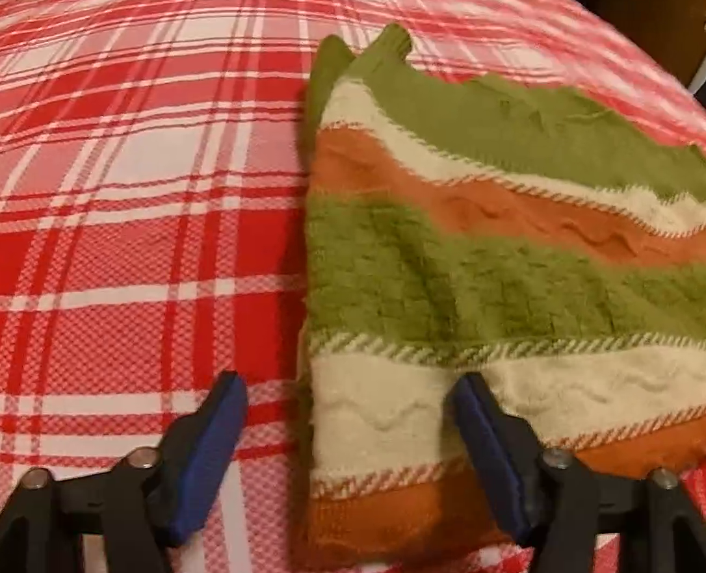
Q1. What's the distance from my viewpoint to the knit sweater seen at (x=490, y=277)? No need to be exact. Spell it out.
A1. thirteen centimetres

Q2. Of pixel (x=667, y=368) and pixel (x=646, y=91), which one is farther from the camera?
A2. pixel (x=646, y=91)

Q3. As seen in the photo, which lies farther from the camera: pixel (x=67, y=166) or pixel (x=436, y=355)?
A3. pixel (x=67, y=166)

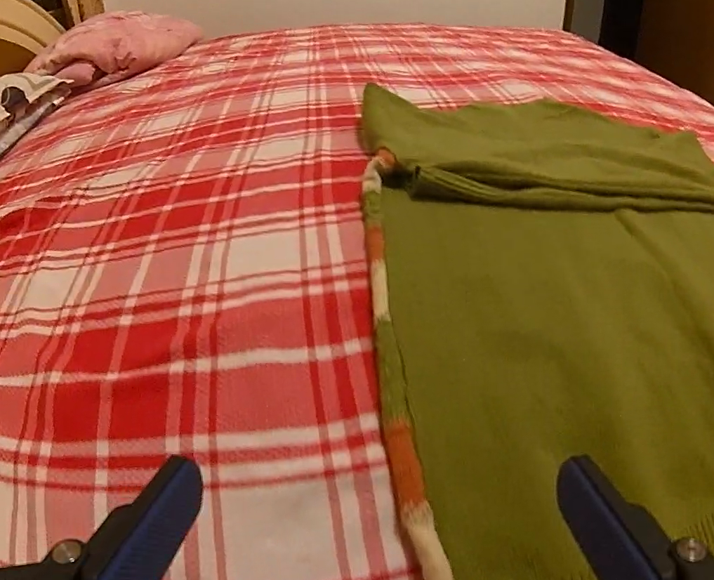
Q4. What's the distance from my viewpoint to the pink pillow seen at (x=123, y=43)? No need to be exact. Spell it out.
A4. eighty-five centimetres

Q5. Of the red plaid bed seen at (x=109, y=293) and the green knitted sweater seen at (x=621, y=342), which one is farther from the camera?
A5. the red plaid bed

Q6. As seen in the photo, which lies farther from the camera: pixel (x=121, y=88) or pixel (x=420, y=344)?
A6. pixel (x=121, y=88)

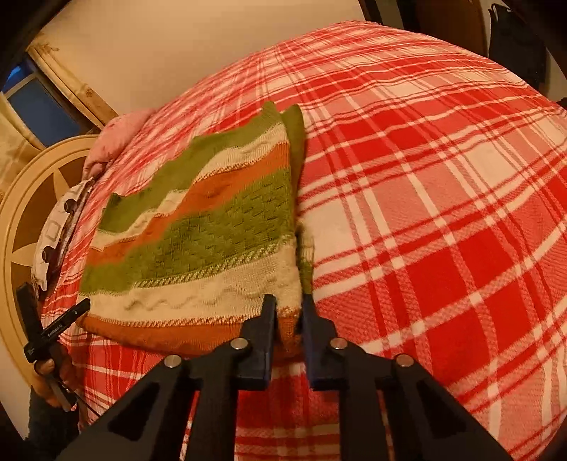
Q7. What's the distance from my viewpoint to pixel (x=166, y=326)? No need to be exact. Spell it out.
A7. fourteen centimetres

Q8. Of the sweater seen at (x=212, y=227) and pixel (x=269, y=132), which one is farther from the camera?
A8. pixel (x=269, y=132)

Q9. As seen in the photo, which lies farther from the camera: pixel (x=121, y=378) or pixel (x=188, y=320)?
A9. pixel (x=121, y=378)

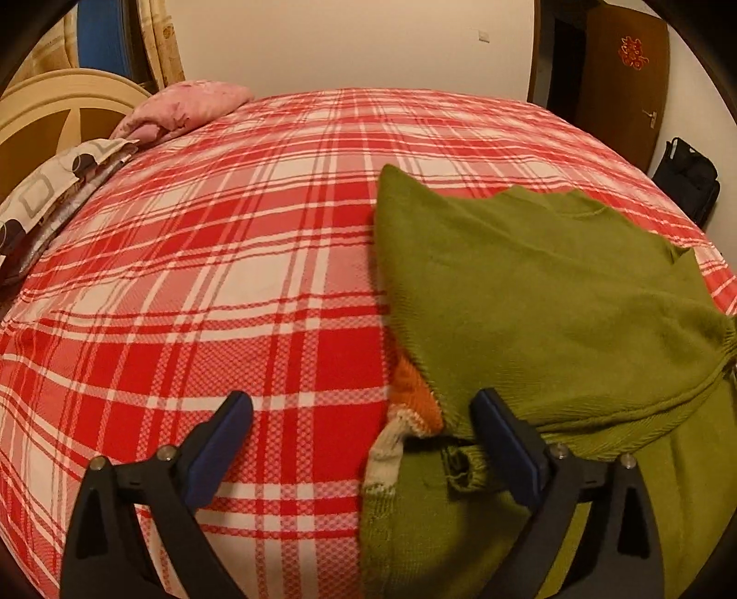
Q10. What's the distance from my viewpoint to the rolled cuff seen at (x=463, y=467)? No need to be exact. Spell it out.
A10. nine centimetres

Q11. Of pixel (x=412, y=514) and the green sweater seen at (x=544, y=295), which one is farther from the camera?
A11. the green sweater seen at (x=544, y=295)

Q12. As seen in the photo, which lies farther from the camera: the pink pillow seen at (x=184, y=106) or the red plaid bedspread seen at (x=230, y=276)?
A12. the pink pillow

